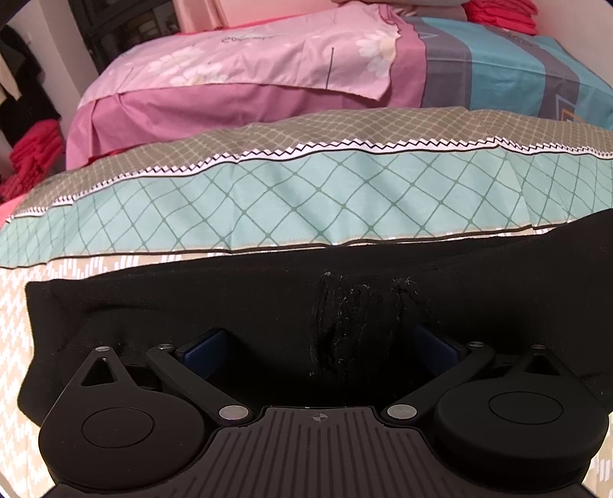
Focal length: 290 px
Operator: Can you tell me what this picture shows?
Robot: A dark gripper with two jaws is positioned over a black piece of clothing on a patterned bedspread, with pink and blue bedding and some red cloth behind it.
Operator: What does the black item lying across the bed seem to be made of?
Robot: It seems to be made of soft fabric.
Operator: Tell me the distance from the camera to the spot at pixel (412, 141). (Unit: cm)
Robot: 21.6 centimeters
Operator: Checking: how far is the black pants at (230, 306) from my camera right now in cm?
Robot: 14.3 centimeters
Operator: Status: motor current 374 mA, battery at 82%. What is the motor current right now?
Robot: The motor current is 374 mA.
Operator: In the actual world, the pink sheet at (249, 65) is how far from the black pants at (230, 306) in cm?
Robot: 60.8 centimeters
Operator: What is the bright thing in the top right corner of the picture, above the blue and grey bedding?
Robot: It is a folded red cloth.
